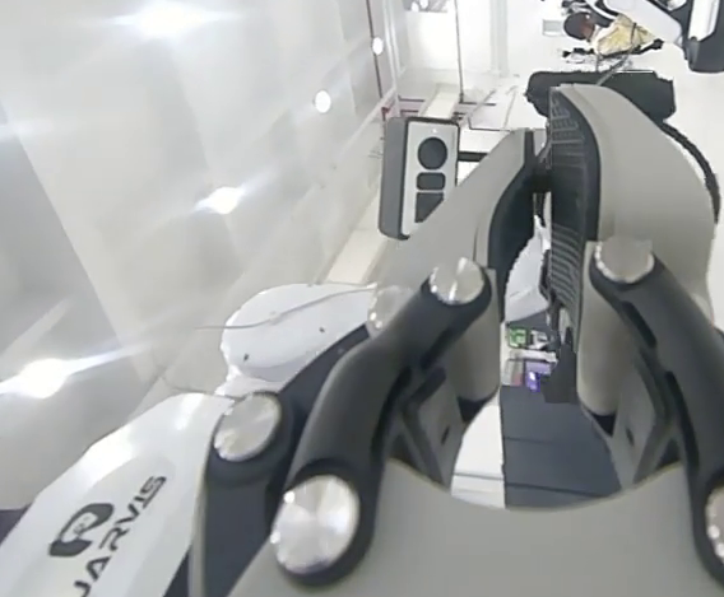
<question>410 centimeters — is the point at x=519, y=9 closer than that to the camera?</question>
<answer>no</answer>
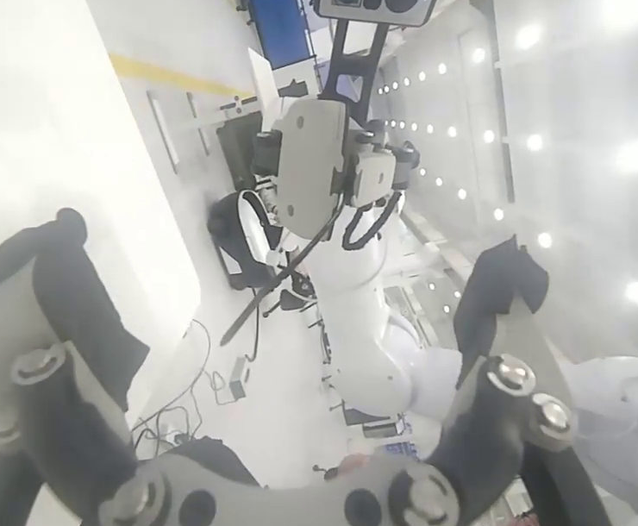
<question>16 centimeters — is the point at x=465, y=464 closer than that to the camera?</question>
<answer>yes</answer>
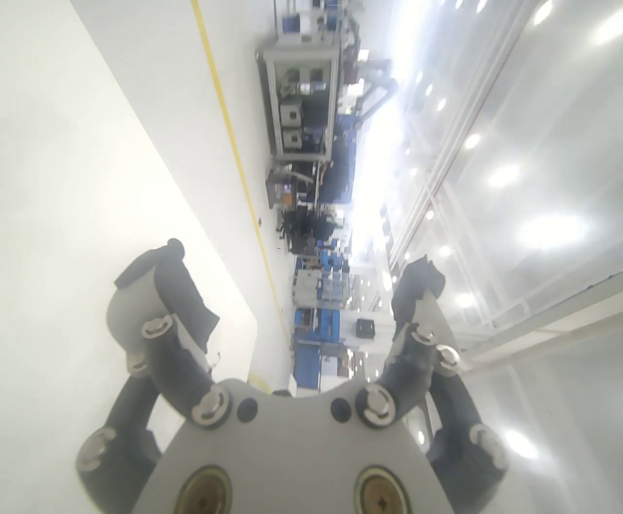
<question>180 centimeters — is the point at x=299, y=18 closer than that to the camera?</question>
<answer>no</answer>
